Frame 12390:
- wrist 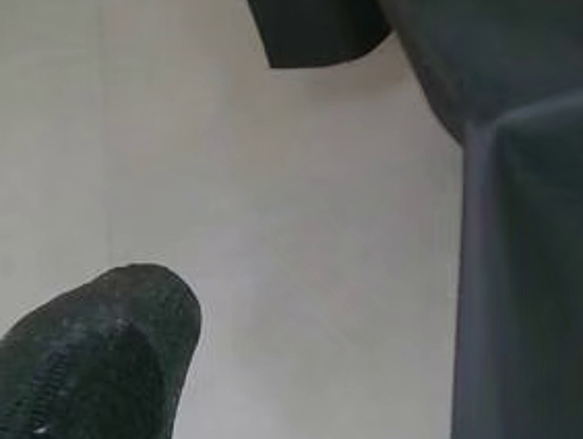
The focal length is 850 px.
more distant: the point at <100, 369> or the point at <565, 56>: The point at <565, 56>.
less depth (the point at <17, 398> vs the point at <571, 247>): The point at <17, 398>.
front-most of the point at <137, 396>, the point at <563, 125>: The point at <137, 396>.
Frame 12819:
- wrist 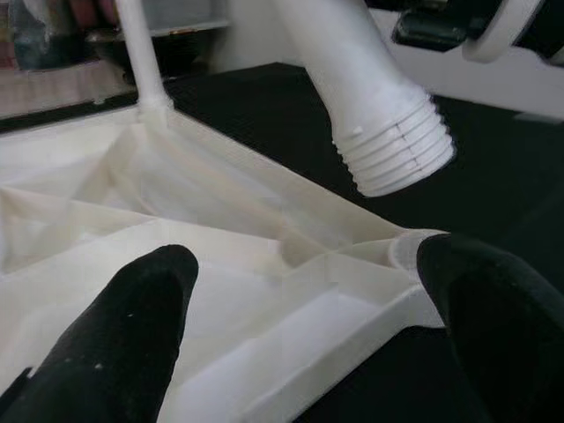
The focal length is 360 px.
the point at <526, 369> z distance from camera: 6.2cm.
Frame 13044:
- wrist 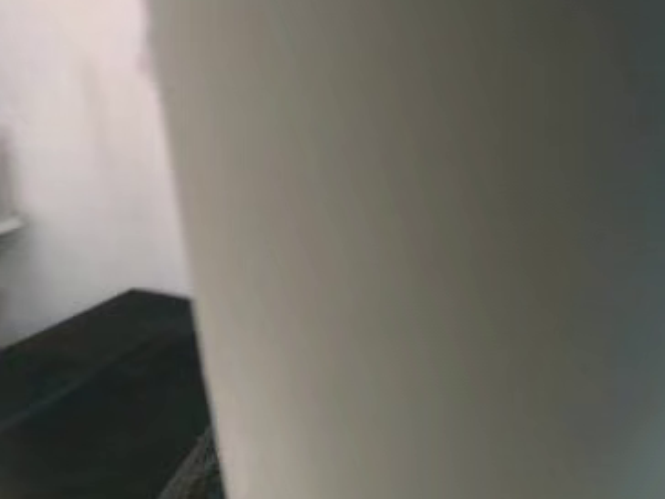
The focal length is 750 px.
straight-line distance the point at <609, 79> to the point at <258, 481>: 3.9cm.
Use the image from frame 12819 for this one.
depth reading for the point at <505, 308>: 6.6cm.
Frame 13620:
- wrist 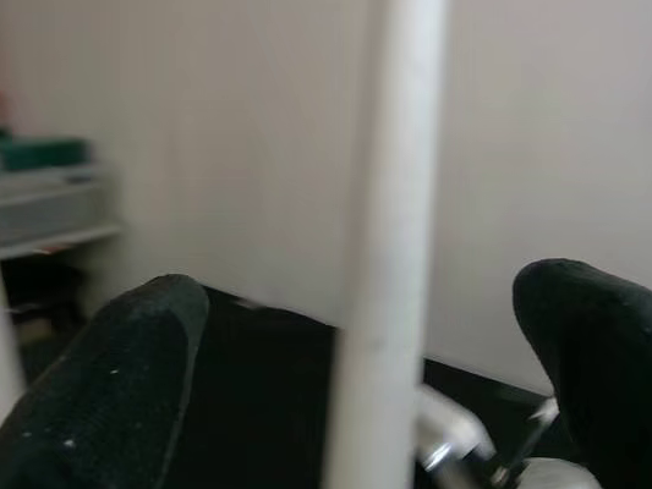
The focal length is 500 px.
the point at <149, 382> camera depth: 7.3cm.
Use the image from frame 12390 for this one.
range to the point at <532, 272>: 26.6cm.
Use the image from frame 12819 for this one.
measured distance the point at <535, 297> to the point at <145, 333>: 7.1cm.
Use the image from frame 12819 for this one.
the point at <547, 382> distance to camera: 6.0cm.
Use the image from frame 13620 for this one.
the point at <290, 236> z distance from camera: 81.8cm.
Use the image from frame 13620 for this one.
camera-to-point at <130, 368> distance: 6.9cm.
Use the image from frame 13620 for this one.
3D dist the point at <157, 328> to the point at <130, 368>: 0.8cm.
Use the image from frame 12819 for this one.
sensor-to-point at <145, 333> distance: 6.7cm.
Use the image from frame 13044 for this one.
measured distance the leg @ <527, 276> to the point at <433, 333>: 0.7cm.
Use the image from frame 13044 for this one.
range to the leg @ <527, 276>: 4.6cm.
